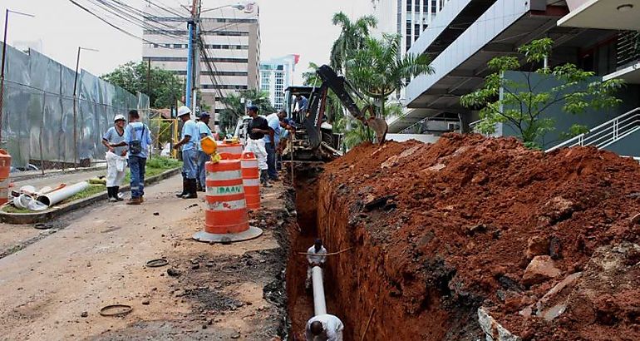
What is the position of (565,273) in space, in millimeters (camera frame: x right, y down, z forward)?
(1391, 581, 2760)

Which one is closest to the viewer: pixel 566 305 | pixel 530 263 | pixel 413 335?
pixel 566 305

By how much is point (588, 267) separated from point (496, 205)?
1.53 meters

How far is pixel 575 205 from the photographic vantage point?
3.39 meters

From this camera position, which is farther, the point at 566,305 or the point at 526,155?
the point at 526,155

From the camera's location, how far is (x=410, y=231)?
439 centimetres

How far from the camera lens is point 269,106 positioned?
226 ft

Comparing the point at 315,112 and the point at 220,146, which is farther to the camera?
the point at 315,112

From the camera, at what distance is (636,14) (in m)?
11.6

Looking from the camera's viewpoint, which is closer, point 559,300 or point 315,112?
point 559,300

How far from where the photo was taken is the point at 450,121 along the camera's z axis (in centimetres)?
3512

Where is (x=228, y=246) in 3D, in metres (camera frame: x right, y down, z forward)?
(-1.05, 0.87, 5.60)

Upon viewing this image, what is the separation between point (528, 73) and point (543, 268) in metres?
12.3

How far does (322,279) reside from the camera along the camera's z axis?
295 inches

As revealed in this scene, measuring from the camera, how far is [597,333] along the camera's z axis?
2207 mm

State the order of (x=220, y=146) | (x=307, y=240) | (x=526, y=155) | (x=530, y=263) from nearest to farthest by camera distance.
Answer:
(x=530, y=263)
(x=526, y=155)
(x=220, y=146)
(x=307, y=240)

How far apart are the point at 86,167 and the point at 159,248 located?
12825mm

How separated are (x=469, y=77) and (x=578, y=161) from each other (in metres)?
21.0

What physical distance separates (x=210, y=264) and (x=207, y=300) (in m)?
0.99

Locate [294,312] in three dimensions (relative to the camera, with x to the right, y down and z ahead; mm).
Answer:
(-343, 1919, 6598)

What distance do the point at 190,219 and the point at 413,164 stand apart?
345cm

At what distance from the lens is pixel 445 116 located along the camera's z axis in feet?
120

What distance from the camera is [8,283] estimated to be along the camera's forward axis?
14.9 ft
